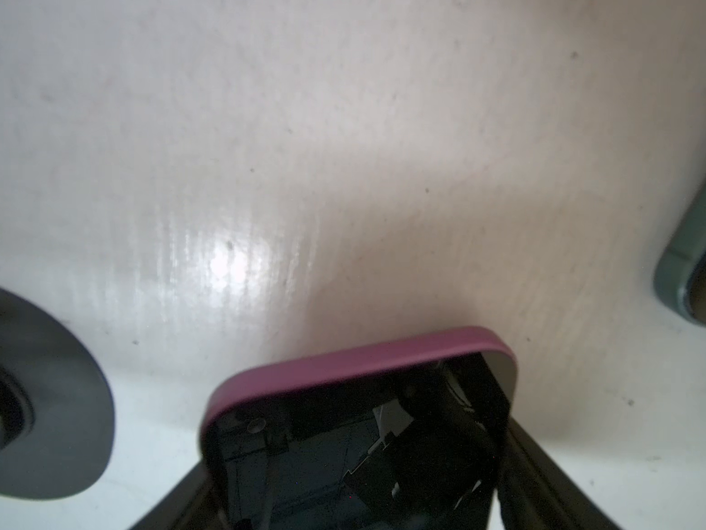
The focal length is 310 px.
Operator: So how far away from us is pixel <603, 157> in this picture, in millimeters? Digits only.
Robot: 64
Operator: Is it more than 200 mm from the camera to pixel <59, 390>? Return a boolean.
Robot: False
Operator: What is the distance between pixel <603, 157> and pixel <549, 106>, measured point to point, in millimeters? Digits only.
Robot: 17
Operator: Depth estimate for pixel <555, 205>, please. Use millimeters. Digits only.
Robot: 69
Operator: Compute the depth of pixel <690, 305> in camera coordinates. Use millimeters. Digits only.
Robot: 67
